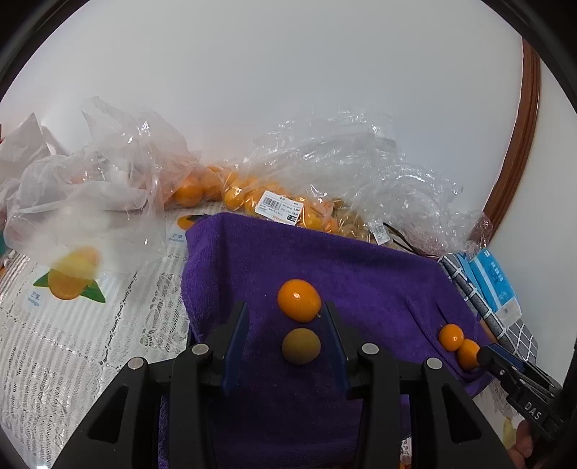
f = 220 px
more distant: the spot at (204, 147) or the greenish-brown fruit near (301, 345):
spot at (204, 147)
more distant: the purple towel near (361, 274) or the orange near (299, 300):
purple towel
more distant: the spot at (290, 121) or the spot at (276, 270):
spot at (290, 121)
